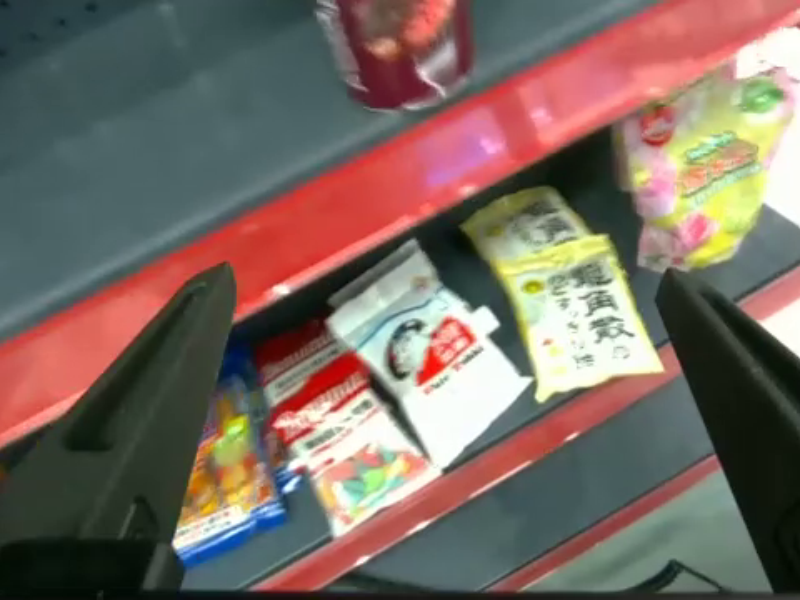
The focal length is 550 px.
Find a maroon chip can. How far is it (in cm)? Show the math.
Location: (400, 42)
Edge pixels: (334, 55), (472, 55)
Size in pixels = 472 - 334 = 138 px
Actual size ≈ 6.1 cm
Depth = focal length × actual size / size in pixels = 550 × 6.1 / 138 = 24.3 cm
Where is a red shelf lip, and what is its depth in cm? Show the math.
Location: (4, 392)
Edge pixels: (310, 181), (350, 256)
Size in pixels = √((350 - 310)² + (256 - 181)²) = 85 px
Actual size ≈ 3.9 cm
Depth = focal length × actual size / size in pixels = 550 × 3.9 / 85 = 25.2 cm
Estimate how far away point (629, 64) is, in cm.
25.7
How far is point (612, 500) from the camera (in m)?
0.887
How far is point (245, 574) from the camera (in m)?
0.560
